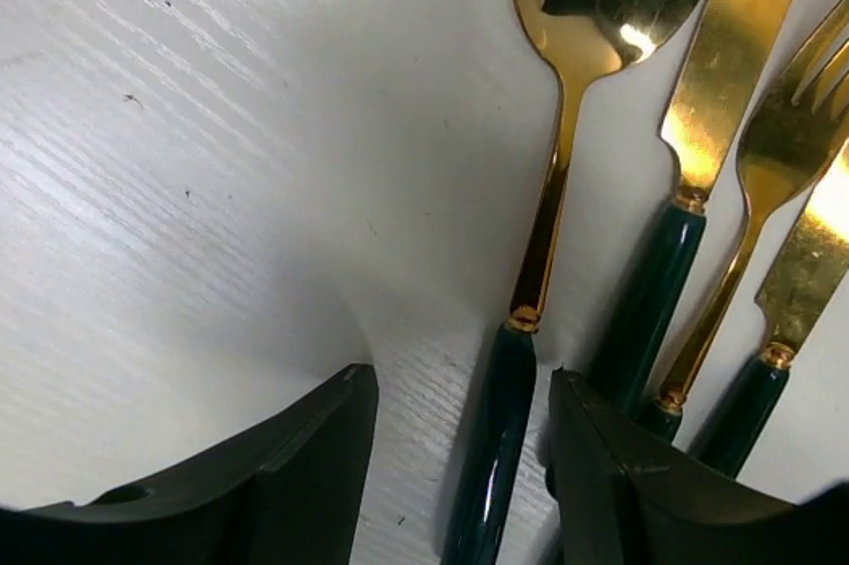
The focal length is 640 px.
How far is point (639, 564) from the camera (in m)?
0.06
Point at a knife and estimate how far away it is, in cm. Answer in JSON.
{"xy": [840, 215], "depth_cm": 14.9}
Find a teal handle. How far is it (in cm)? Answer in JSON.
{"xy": [499, 431], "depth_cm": 15.3}
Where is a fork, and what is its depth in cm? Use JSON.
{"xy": [814, 105], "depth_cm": 13.7}
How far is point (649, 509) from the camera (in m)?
0.07
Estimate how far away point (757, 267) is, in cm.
15.3
